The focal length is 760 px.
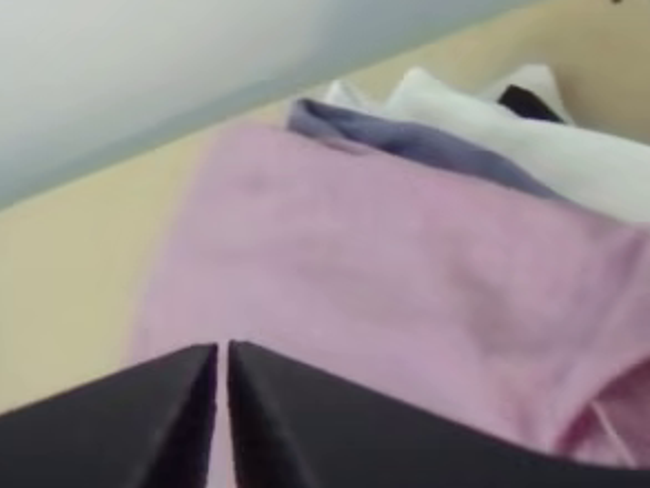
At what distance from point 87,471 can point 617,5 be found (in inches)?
18.29

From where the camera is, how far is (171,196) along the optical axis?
1.848ft

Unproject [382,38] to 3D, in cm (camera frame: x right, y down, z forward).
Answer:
(4.7, -16.0, 58.3)

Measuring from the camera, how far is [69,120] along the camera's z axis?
25.35 inches

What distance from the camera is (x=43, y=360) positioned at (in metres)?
0.565

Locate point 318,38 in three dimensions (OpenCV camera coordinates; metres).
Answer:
(-0.004, -0.159, 0.580)

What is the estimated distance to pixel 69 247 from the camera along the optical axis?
60.0 cm

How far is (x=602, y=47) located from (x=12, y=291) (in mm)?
500

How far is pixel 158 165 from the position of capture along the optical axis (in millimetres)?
585

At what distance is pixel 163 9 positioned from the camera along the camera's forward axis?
0.539 m

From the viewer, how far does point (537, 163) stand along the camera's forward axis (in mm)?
329

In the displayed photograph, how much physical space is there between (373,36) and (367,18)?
0.84 inches

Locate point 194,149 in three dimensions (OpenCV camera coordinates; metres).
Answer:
(-0.099, -0.071, 0.570)

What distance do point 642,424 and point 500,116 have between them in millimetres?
175

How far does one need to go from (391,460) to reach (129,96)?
0.607m

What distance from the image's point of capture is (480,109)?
0.361m

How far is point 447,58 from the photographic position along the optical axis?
48.5 cm
